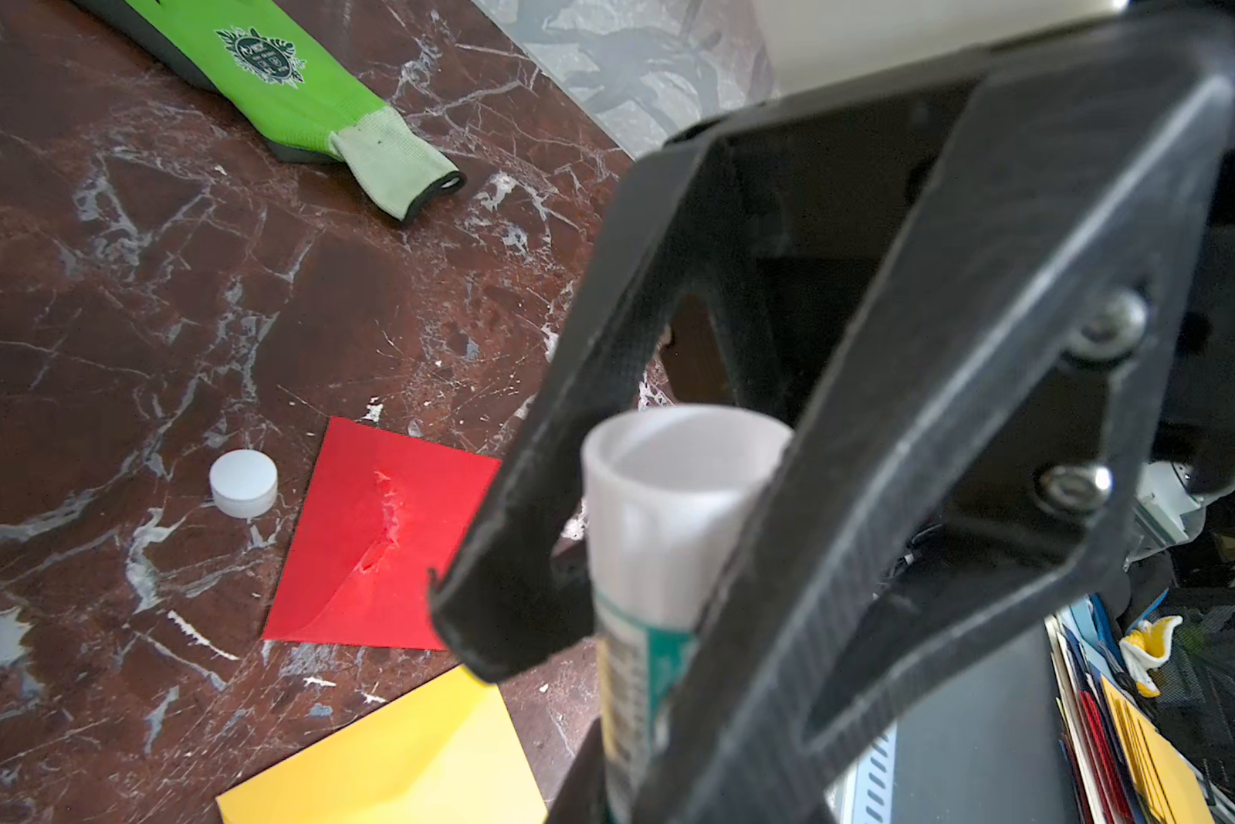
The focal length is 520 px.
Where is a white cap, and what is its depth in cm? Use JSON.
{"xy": [244, 474], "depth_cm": 23.5}
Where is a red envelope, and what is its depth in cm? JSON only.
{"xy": [398, 490], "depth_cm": 28.6}
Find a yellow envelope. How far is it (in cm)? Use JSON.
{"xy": [394, 822], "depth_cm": 23.0}
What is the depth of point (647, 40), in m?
0.574
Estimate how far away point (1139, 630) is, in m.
0.671
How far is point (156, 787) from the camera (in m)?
0.197
